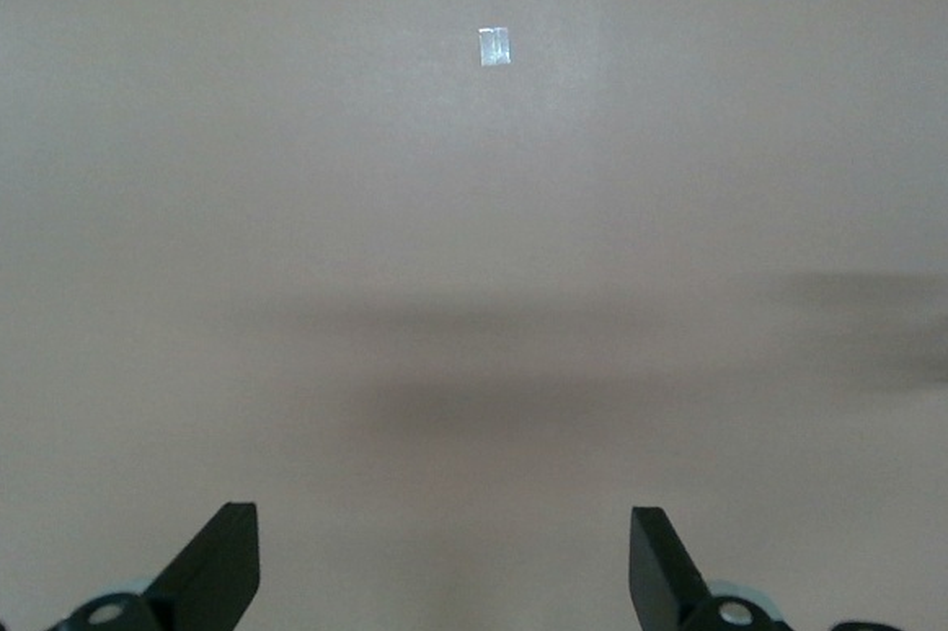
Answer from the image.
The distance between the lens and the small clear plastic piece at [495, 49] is 525 millimeters.
